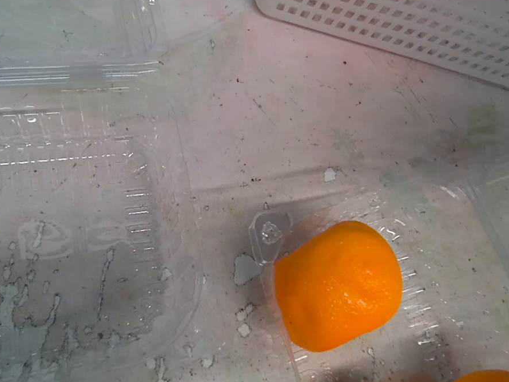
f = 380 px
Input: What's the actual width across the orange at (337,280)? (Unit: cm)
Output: 6.8 cm
